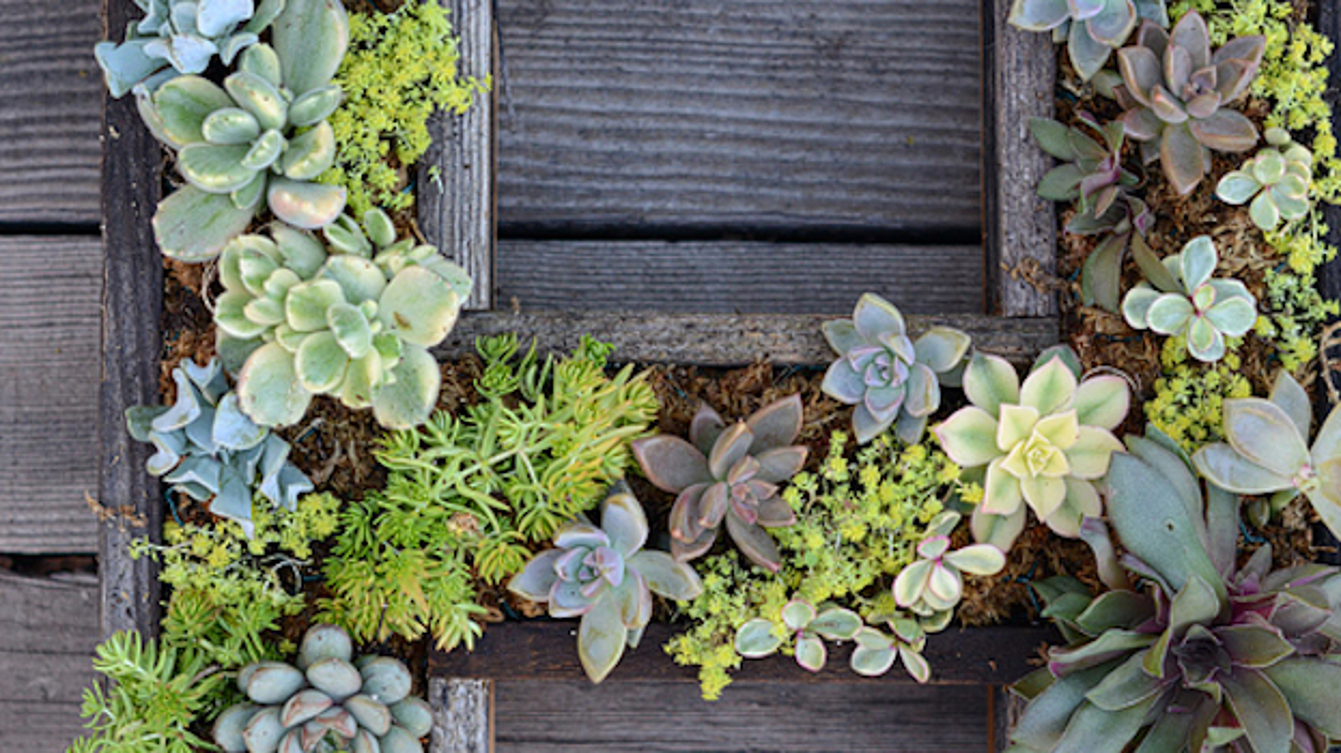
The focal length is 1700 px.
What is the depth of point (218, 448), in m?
0.49
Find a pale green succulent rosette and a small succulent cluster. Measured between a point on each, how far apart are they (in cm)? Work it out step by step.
Pale green succulent rosette: pixel (1314, 465), depth ≈ 50.1 cm
Small succulent cluster: pixel (336, 319), depth ≈ 47.1 cm
Gap in the image plane ≈ 28.3 cm
Depth gap = 50.1 − 47.1 = 3.0 cm
Distance = √(gap in the image plane² + depth gap²) = √(28.3² + 3.0²) = 28.5 cm
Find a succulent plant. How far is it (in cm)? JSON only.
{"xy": [1208, 672], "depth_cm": 48.3}
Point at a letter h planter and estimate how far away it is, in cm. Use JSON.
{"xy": [134, 605], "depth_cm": 50.5}
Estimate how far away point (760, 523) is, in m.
0.49
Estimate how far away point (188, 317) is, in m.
0.51
